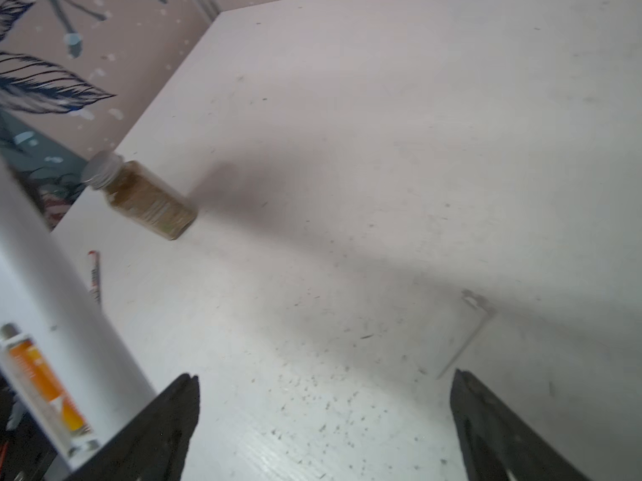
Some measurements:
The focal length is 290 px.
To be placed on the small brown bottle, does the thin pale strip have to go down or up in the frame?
Up.
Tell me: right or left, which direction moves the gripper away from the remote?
Right.
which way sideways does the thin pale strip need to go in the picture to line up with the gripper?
Left.
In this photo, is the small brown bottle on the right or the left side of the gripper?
Left.
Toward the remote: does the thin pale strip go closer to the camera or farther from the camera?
Closer.
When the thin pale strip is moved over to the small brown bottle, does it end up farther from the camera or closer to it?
Farther.
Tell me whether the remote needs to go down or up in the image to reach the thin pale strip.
Down.
